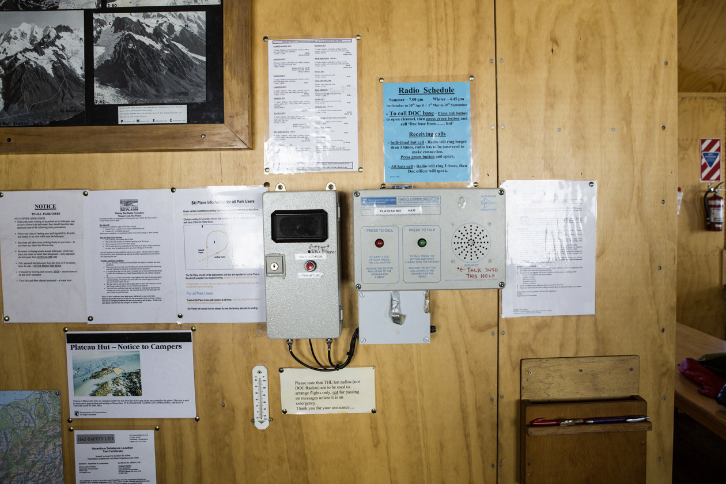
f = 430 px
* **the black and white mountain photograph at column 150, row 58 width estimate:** 247 mm
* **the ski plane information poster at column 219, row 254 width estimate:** 191 mm
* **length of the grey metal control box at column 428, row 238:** 310 mm
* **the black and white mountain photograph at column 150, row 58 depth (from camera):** 948 mm
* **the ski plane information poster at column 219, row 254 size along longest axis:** 307 mm
